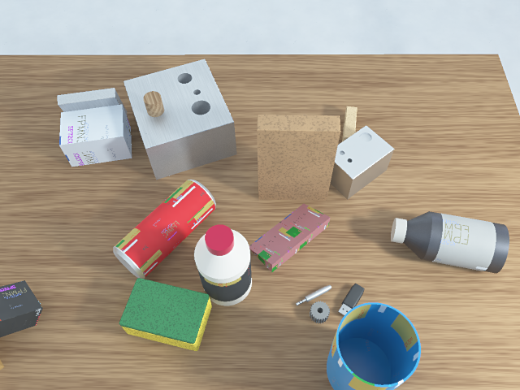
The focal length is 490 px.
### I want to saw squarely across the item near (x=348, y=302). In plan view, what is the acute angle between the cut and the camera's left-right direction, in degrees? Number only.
36

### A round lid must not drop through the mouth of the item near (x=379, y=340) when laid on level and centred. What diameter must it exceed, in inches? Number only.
3

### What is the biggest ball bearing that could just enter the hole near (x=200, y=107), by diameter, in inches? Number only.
1

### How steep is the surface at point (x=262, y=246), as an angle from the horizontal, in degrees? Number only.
28

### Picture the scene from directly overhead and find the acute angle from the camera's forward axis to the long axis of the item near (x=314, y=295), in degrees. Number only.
63

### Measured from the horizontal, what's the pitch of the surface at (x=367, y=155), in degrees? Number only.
0

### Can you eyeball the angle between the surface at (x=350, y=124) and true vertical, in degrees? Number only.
90

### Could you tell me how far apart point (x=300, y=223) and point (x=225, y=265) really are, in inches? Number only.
6

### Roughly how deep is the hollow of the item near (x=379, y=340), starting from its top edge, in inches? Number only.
4

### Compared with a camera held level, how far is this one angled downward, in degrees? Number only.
58

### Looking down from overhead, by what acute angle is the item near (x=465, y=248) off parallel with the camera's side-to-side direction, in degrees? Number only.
12

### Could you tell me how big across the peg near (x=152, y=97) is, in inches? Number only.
1

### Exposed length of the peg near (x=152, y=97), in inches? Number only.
1

